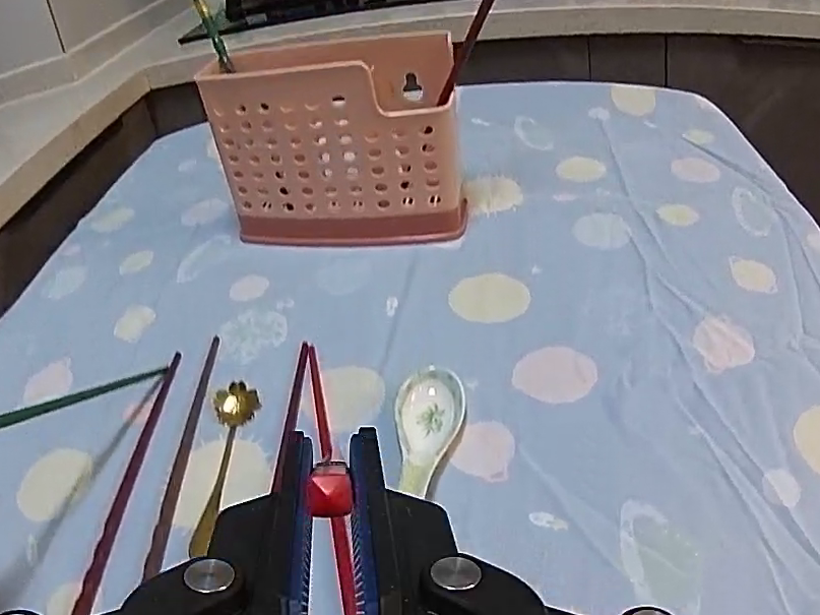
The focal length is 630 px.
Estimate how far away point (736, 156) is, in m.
0.49
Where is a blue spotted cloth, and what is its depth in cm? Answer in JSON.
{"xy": [698, 428], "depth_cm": 28.6}
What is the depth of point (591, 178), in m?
0.50
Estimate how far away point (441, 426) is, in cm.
32.5
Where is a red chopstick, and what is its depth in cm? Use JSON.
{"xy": [128, 478], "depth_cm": 33.6}
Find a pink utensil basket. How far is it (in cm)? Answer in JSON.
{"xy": [337, 143], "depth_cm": 43.8}
